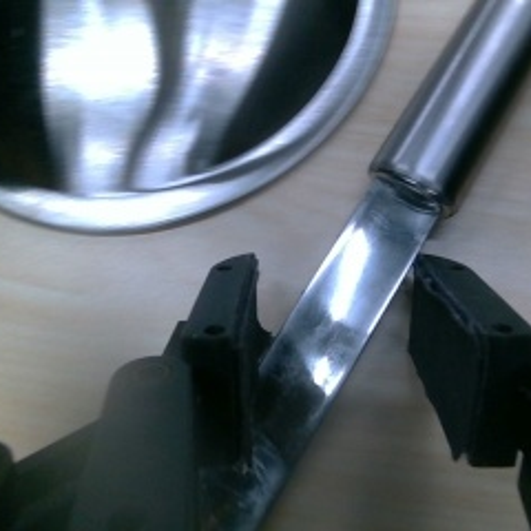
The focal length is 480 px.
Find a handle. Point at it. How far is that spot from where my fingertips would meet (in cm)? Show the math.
Where the fingertips would meet: at (331, 293), depth ≈ 11.2 cm
Handle: at (430, 151), depth ≈ 11.0 cm
Forward = object depth - fingertip depth = 11.0 - 11.2 = -0.2 cm
Right of the fingertips ≈ 2.2 cm
Down from the fingertips ≈ -3.2 cm
Straight-line distance = √(forward² + right² + down²) = √((-0.2)² + 2.2² + (-3.2)²) = 3.9 cm
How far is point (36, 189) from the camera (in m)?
0.123
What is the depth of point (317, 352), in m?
0.090
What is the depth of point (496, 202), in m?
0.117
